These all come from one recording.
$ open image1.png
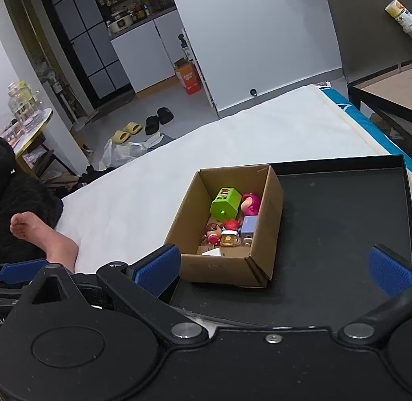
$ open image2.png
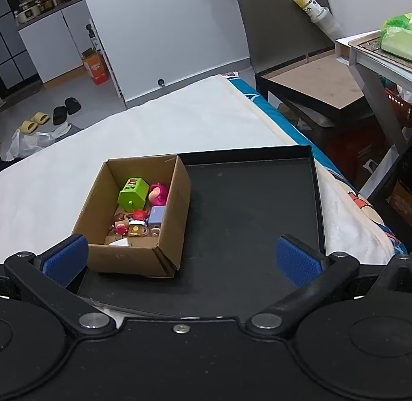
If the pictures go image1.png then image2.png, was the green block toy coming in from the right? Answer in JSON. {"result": "yes"}
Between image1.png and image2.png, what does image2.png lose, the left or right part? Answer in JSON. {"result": "left"}
